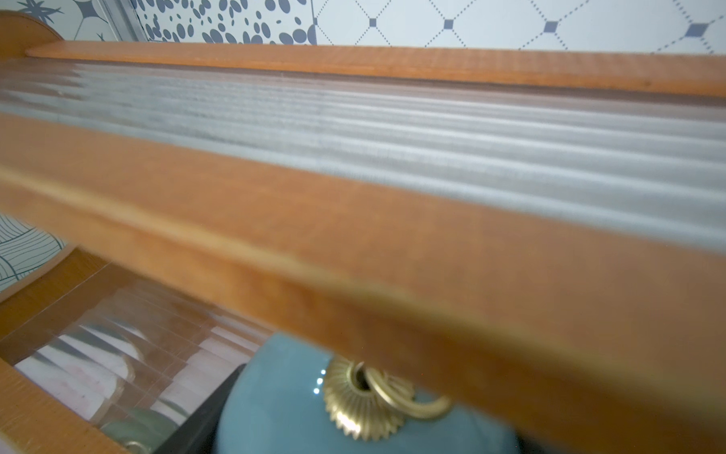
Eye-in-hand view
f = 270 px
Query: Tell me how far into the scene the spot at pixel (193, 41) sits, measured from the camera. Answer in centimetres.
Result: 38.5 centimetres
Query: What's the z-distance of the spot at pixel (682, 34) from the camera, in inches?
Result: 5.7 inches
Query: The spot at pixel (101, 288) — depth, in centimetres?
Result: 20.5 centimetres
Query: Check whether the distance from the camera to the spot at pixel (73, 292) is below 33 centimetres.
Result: Yes
